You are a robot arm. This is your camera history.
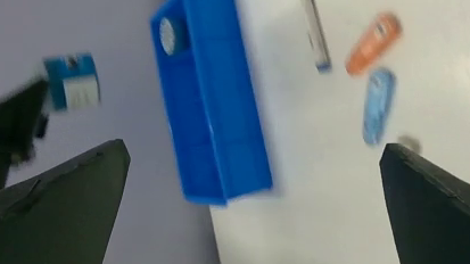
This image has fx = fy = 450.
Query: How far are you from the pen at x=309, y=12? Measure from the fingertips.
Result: Approximately 0.420 metres
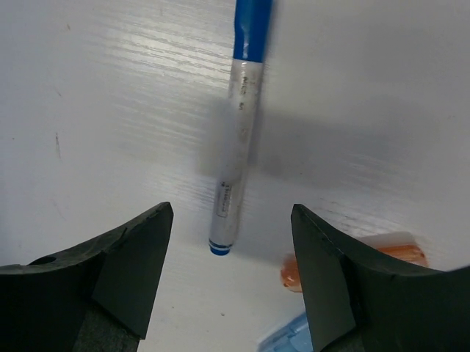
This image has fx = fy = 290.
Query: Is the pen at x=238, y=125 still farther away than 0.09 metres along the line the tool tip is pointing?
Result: No
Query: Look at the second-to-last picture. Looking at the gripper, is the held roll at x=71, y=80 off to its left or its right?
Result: Left
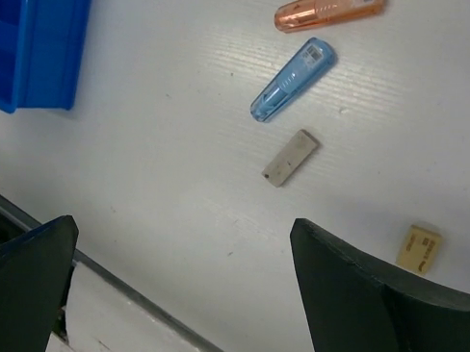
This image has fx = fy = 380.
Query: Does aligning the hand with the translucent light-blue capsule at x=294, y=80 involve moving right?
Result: Yes
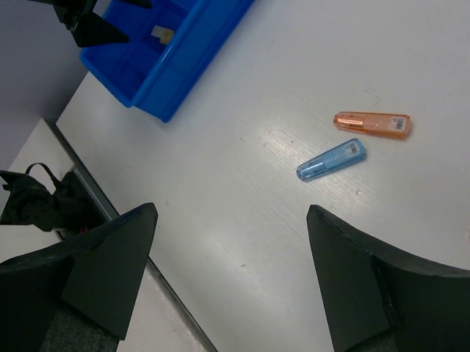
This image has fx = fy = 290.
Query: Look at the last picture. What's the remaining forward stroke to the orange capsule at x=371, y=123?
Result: Approximately 0.182 metres
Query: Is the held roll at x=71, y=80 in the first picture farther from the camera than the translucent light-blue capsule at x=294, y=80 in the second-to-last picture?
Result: Yes
